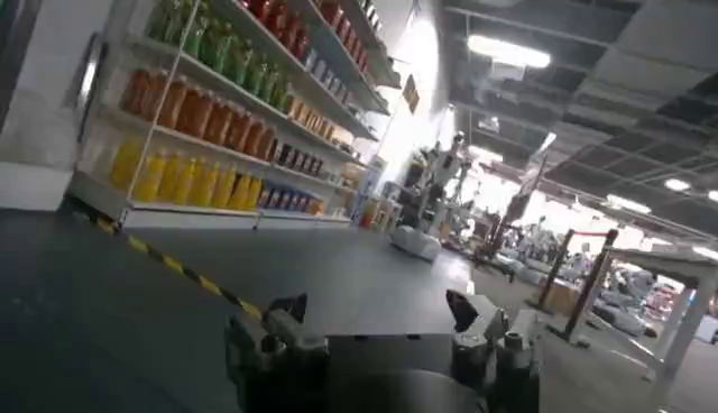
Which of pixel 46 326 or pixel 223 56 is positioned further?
pixel 223 56

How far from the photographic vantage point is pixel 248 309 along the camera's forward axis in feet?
3.962

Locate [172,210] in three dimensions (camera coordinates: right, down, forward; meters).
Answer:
(-0.892, -0.016, 1.724)

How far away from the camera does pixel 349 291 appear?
1941mm

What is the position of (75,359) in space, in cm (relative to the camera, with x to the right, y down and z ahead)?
(-52.7, 26.7, 67.2)

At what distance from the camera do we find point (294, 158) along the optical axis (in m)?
3.119

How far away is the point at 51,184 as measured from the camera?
4.307 feet

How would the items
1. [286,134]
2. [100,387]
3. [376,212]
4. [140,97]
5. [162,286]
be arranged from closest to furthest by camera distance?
[100,387] → [162,286] → [140,97] → [286,134] → [376,212]

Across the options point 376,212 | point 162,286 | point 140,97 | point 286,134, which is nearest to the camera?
point 162,286

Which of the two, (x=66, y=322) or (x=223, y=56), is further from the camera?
(x=223, y=56)

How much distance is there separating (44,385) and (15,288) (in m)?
0.352

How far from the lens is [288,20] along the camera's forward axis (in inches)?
84.26

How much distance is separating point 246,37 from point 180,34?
449 millimetres

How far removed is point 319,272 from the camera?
2.067 meters

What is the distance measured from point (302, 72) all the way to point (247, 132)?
0.552 meters

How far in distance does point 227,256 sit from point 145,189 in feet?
1.436

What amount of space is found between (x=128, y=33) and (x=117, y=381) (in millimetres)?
1441

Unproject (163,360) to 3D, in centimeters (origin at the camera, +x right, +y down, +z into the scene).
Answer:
(-41.8, 30.7, 76.9)

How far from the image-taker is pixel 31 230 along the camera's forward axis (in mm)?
1120

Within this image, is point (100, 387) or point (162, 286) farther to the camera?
point (162, 286)

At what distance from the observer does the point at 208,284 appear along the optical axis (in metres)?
1.262

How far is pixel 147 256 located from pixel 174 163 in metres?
0.550

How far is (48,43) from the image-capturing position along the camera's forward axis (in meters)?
1.282
